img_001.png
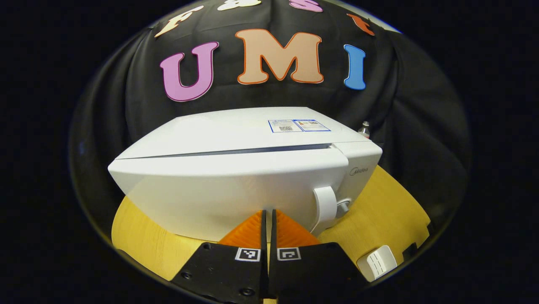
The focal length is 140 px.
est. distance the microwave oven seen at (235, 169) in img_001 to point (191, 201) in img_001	7.6 centimeters.
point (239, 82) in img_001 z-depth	45.0 centimeters.
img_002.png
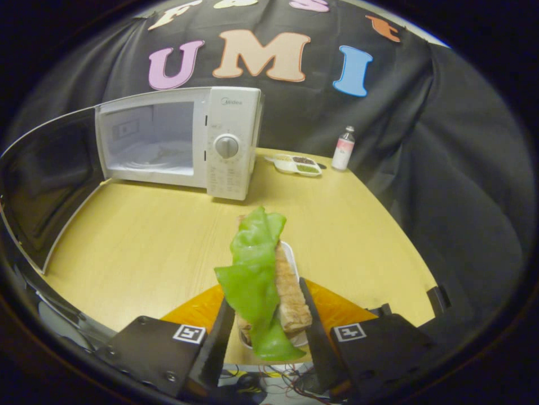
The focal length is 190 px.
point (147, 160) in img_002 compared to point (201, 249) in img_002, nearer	Point (201, 249) in img_002.
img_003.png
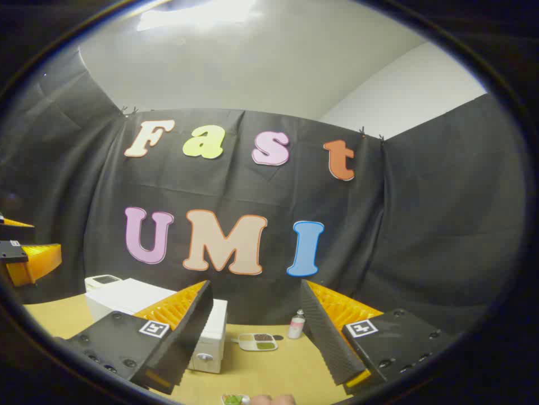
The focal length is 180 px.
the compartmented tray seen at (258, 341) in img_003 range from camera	53.7 centimeters.
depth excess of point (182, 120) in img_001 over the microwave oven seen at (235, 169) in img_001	15.5 centimeters.
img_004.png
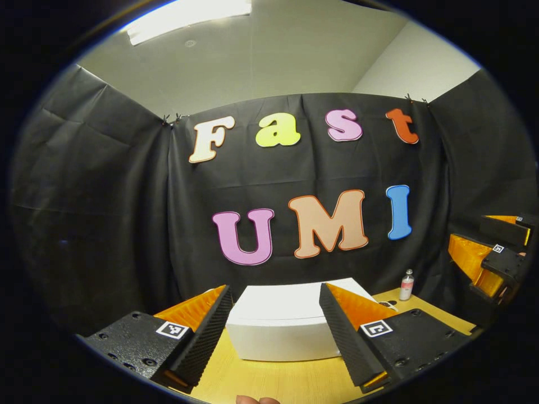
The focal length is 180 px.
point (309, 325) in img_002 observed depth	7.4 centimeters.
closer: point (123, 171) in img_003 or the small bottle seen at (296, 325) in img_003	The small bottle seen at (296, 325) in img_003.
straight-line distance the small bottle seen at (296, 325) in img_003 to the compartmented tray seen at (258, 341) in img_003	18.7 centimeters.
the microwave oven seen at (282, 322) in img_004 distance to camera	33.1 centimeters.
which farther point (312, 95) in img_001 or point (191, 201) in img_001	Point (312, 95) in img_001.
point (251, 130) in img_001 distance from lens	17.7 centimeters.
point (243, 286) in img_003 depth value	72.2 centimeters.
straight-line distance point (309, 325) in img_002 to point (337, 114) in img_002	77.8 centimeters.
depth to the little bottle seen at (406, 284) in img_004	53.1 centimeters.
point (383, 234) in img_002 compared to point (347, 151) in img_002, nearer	Point (383, 234) in img_002.
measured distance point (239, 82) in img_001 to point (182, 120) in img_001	30.8 centimeters.
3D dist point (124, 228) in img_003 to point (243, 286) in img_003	66.8 centimeters.
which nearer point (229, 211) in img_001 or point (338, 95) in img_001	Point (229, 211) in img_001.
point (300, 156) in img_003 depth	91.3 centimeters.
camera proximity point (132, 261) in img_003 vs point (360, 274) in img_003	Point (132, 261) in img_003.
